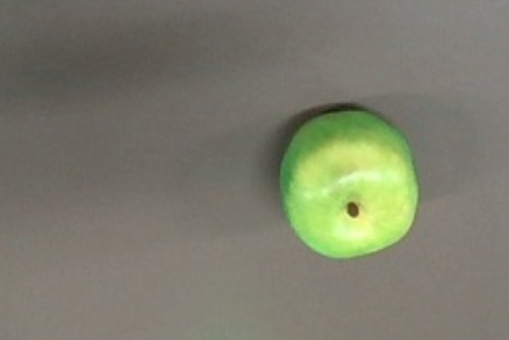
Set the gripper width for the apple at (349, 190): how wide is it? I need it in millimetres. The apple at (349, 190): about 75 millimetres.
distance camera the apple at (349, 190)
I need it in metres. 0.432 metres or so.
